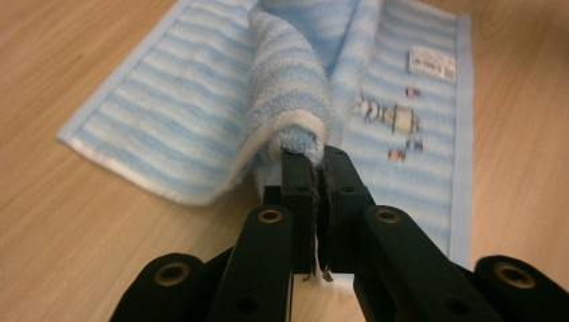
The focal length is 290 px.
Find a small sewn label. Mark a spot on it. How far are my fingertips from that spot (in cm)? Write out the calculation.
Where the fingertips would meet: at (310, 177), depth: about 11.2 cm
Small sewn label: at (431, 62), depth: about 25.0 cm
Ahead = object depth - fingertip depth = 25.0 - 11.2 = 13.8 cm
Right of the fingertips: about 11.8 cm
Down from the fingertips: about -9.2 cm
Straight-line distance = sqrt(ahead^2 + right^2 + down^2) = sqrt(13.8^2 + 11.8^2 + (-9.2)^2) = 20.4 cm
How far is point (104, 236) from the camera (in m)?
0.193
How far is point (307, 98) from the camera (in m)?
0.128
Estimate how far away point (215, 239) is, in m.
0.192
